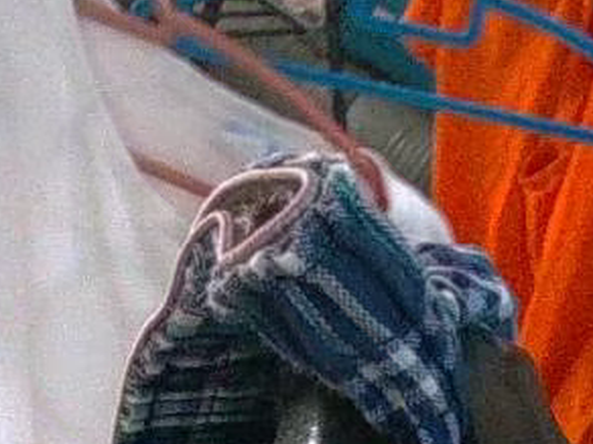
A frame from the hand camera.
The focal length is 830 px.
Operator: Could you work out the distance between pixel (177, 432) and pixel (271, 128)? (in centimeters)
Robot: It comes to 32.2cm.
Operator: Which is closer to where the photo was taken from, pixel (275, 181) or pixel (537, 149)?
Robot: Going with pixel (275, 181).
Operator: Where along the depth axis is pixel (183, 41), counting from the camera? (in centimeters)
Robot: 40.9cm.
Operator: What's the distance to pixel (130, 102) from the camera position? (in centimeters)
Robot: Roughly 43.5cm.
Operator: Please identify which of pixel (271, 128) and pixel (557, 11) is nearest the camera.
Robot: Pixel (271, 128) is closer to the camera.
